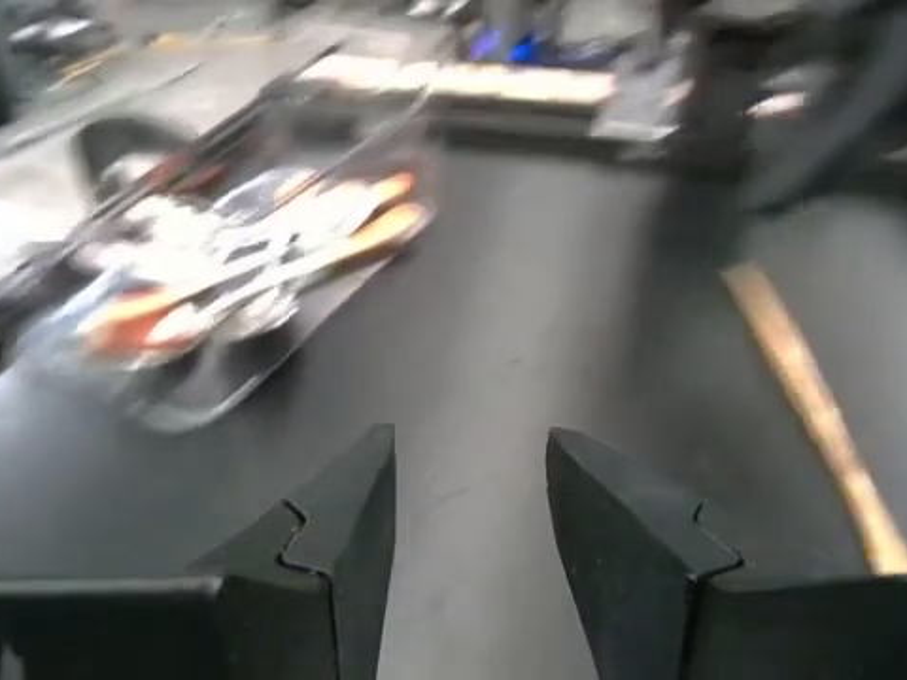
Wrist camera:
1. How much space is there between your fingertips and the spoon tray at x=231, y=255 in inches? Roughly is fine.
11
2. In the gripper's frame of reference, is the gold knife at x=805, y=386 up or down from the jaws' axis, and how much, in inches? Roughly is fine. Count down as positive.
2
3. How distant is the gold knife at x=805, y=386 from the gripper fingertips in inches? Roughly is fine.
9
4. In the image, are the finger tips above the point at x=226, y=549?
yes
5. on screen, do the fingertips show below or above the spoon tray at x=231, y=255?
below
